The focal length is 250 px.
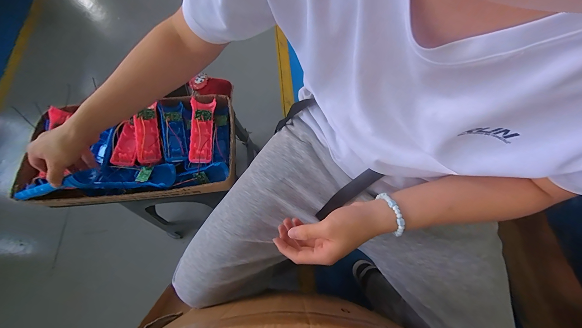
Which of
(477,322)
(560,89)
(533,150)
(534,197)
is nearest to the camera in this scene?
(560,89)

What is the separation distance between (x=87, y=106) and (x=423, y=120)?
453mm

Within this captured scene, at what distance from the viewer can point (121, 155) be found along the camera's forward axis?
1.672ft

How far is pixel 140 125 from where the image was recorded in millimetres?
515

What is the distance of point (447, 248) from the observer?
412 millimetres

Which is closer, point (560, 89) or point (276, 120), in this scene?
point (560, 89)

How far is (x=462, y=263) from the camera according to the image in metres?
0.414

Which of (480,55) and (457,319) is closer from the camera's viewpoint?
(480,55)

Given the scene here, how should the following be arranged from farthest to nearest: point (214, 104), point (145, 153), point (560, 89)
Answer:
point (214, 104) > point (145, 153) > point (560, 89)

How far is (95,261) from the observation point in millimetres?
1099

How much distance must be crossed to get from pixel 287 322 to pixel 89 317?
4.219 feet

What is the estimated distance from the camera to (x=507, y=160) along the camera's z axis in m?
0.240

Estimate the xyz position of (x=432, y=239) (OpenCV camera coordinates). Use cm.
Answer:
(23.0, 12.4, 41.0)

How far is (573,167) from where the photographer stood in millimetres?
202

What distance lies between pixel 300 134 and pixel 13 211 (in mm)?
1812

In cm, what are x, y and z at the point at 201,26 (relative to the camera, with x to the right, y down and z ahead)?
(-11.0, -16.9, 30.9)

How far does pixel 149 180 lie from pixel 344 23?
45.7 centimetres

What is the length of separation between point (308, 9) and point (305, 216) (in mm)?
317

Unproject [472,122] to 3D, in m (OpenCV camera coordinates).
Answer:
(0.165, -0.037, 0.229)

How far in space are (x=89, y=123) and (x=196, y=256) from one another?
0.881 feet

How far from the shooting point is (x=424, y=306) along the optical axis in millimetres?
430

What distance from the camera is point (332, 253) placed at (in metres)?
0.311

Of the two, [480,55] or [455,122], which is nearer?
[480,55]
